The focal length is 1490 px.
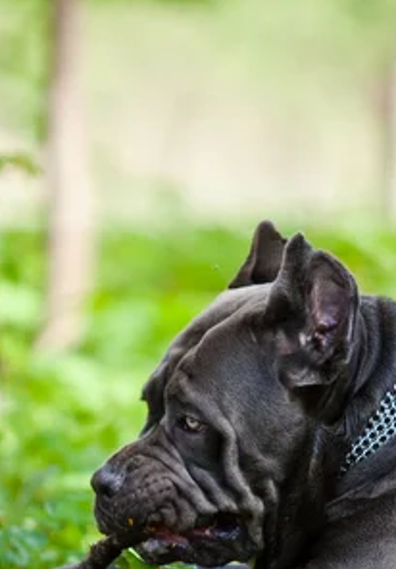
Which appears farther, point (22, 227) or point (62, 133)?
point (22, 227)

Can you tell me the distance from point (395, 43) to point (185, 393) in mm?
20609

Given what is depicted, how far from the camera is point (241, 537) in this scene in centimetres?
447

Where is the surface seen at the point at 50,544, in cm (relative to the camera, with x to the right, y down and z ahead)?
(-55, 97, 551)

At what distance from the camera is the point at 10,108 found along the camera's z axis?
17663 millimetres

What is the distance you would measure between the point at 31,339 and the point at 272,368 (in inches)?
273

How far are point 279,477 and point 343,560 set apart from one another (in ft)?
1.03

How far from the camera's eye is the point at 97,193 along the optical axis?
2481 centimetres

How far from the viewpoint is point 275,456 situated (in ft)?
14.3

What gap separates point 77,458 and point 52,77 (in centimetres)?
509

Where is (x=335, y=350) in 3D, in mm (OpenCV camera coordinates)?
(402, 194, 4344)

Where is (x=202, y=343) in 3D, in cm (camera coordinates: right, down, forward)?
(1, 18, 450)

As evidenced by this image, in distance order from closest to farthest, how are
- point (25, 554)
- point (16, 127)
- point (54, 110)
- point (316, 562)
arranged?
1. point (316, 562)
2. point (25, 554)
3. point (54, 110)
4. point (16, 127)

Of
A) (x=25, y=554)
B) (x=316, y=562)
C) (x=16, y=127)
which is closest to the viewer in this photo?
(x=316, y=562)

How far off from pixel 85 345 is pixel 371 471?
629cm

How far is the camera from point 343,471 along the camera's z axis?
436 centimetres

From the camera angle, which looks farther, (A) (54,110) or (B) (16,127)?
(B) (16,127)

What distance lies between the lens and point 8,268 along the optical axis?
9872mm

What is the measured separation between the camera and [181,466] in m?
4.41

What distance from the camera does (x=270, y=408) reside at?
4.37 meters

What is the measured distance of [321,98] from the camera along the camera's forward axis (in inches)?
1733

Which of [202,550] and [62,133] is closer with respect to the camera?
[202,550]

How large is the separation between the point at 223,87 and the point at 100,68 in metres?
10.7
